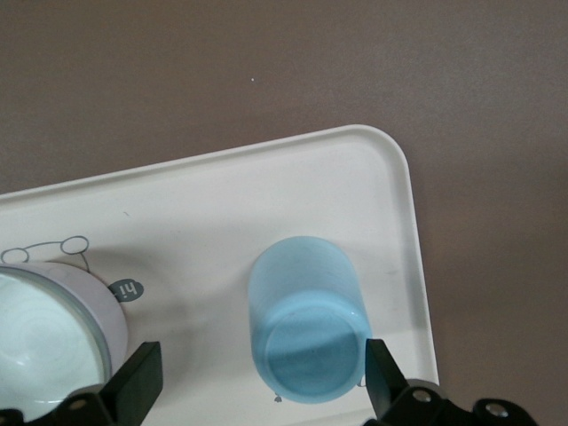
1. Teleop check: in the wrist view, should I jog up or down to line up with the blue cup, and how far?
12 mm up
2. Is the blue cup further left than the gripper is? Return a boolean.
false
